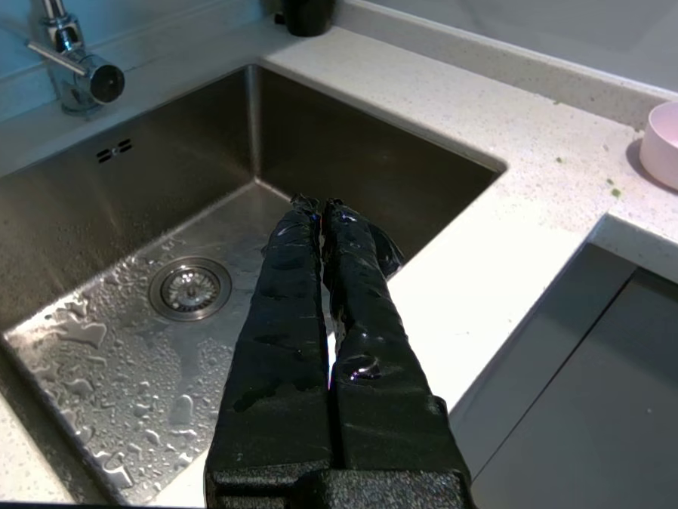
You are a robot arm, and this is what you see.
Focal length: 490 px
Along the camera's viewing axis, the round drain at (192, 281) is 68.1 cm out.
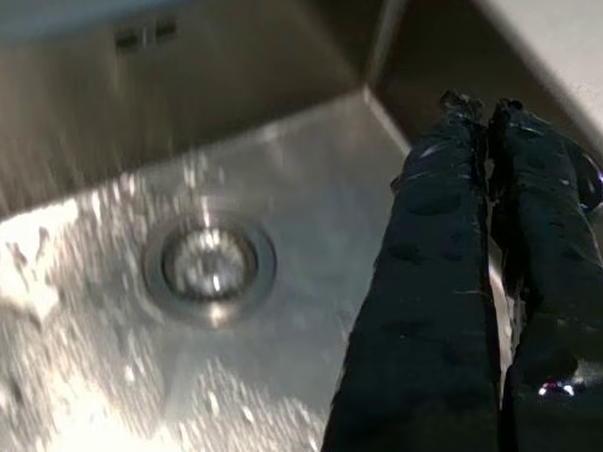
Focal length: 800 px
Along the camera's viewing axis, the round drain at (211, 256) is 69.7 cm out.
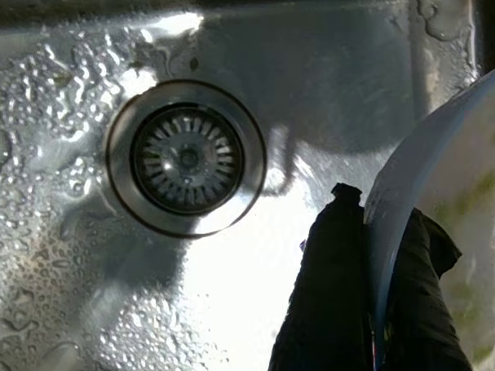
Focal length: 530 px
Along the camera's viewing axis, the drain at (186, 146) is 38.4 cm out.
